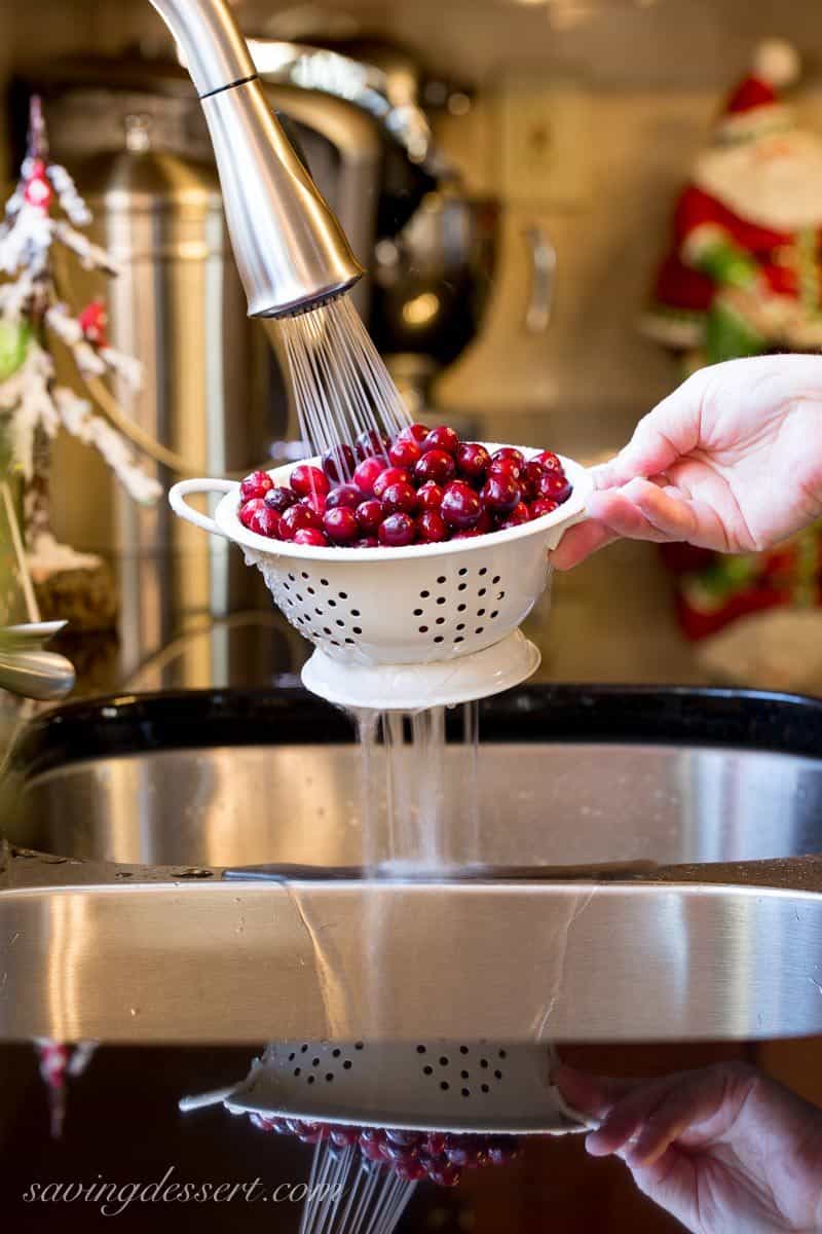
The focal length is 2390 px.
Note to self: check how much farther the spot at (617,719) is from the camera than the colander pedestal base located at (422,677). Give it in inches. No need to be exact. Return JSON.
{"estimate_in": 11}
I need to know if the pile of red cranberries located at (405,492) is closer than 70 inches to the camera. Return JSON.
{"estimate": true}
Camera distance of the spot at (582,959)? Give it in inches. No need to be exact. Return JSON.
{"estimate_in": 39}
How far is the spot at (342,651) from where the picture was taken? Give it in inches. No need to be exact. Return JSON.
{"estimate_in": 37}
So how far is the pile of red cranberries located at (405,492) from the colander pedestal base located at (422,677)? Give it in inches. No need to be exact. Return JSON.
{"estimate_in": 3}
For this image, determine the depth of the spot at (8,312). Give it in inches. No need to be exact. Return JSON.
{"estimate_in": 50}
